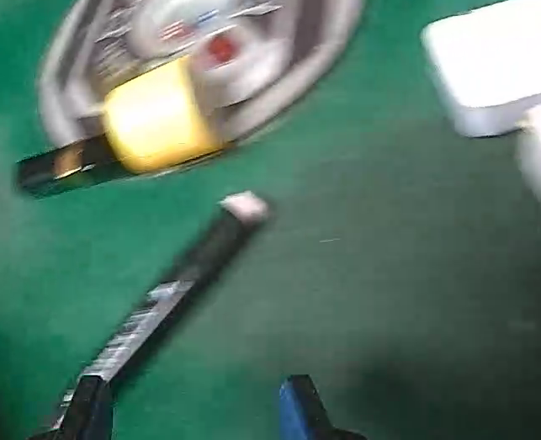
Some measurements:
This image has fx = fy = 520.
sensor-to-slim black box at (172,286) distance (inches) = 7.1
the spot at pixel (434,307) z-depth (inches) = 6.3
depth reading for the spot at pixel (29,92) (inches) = 11.2
